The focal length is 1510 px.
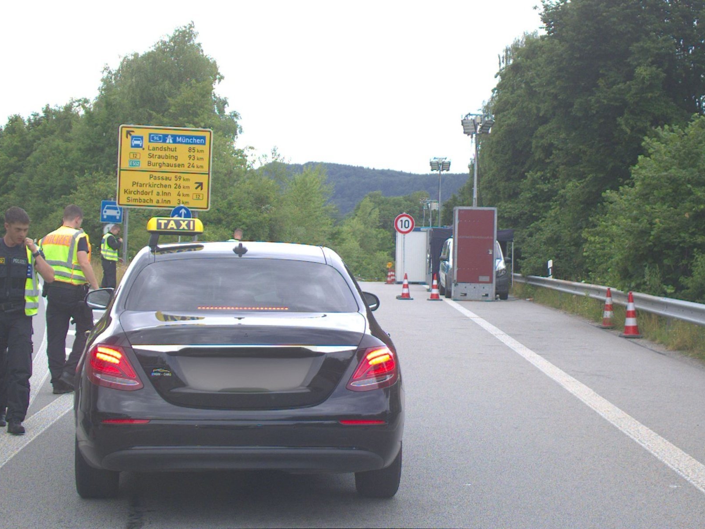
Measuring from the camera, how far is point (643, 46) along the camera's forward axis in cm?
4333

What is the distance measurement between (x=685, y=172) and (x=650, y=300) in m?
2.45

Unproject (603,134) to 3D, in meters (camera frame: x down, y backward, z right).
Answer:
(-3.86, -45.17, 7.50)

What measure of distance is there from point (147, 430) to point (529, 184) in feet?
182

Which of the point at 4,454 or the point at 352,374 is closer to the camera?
the point at 352,374

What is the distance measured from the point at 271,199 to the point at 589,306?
104ft

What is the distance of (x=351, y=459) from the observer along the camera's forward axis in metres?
7.63

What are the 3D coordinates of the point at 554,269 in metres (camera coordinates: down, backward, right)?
(0.15, -48.07, 6.43)

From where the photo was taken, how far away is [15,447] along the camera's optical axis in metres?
10.8

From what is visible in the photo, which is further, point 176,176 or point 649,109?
point 176,176

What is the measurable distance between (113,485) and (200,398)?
111 cm

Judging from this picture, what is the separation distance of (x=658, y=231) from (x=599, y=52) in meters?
17.8

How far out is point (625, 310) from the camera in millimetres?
28490

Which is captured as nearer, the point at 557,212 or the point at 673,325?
the point at 673,325

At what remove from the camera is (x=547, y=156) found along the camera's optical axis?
6208cm

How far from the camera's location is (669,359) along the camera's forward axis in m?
20.7

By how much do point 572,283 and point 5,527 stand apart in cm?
3310

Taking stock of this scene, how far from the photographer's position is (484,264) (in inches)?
1714

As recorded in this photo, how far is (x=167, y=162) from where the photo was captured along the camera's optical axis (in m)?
53.8

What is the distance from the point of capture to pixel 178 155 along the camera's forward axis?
2118 inches

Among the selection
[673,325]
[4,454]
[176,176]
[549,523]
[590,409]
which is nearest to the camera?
[549,523]

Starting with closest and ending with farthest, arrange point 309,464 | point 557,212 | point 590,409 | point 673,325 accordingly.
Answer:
point 309,464
point 590,409
point 673,325
point 557,212

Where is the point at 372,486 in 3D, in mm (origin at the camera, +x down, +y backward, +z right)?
(1246, -8531, 111)
